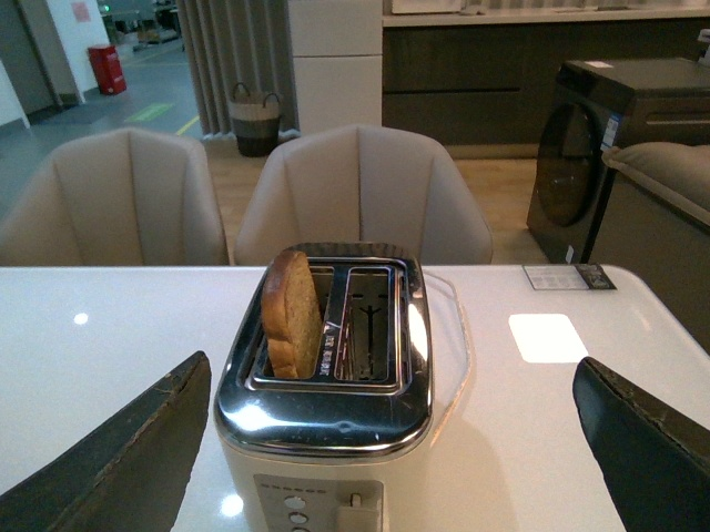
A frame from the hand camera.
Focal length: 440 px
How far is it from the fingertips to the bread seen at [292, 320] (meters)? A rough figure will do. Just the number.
0.24
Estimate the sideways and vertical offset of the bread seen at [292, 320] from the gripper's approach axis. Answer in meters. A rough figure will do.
0.06 left / 0.13 down
